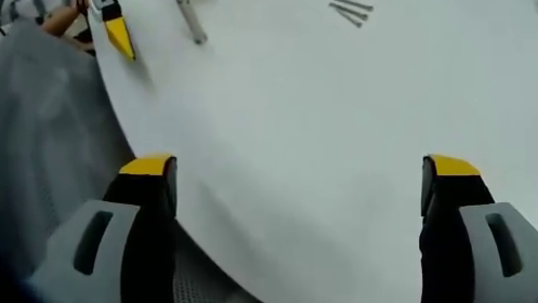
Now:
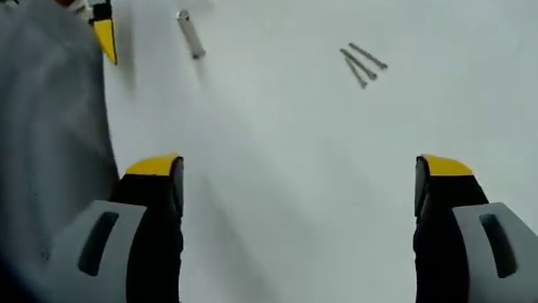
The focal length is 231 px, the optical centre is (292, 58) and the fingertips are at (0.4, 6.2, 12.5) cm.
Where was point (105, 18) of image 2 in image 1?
[116, 17]
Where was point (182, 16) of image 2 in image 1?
out of view
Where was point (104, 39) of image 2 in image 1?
[118, 35]
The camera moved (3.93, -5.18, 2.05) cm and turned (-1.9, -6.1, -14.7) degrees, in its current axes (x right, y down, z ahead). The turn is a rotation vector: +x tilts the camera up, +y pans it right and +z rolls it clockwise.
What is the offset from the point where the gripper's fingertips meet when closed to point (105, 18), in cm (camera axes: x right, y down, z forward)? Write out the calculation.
In image 1: (116, 17)
Lens distortion: too large to triangulate
Estimated depth ≈ 17.8 cm
Right of the camera ≈ -19.4 cm
Down from the camera ≈ -4.1 cm
From the fingertips = (right, down, depth) - fingertips = (-19.4, -4.1, 17.8) - (0.4, 6.2, 12.5) = (-19.8, -10.3, 5.3) cm
Is that point where the fingertips would close? no
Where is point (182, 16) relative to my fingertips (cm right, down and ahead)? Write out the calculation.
In image 1: out of view, so can't triangulate
Estimated depth ≈ 20.4 cm
Right of the camera ≈ -10.7 cm
Down from the camera ≈ -4.1 cm
From the fingertips = (right, down, depth) - fingertips = (-10.7, -4.1, 20.4) - (0.4, 6.2, 12.5) = (-11.1, -10.3, 7.9) cm
Is that point where the fingertips would close? no
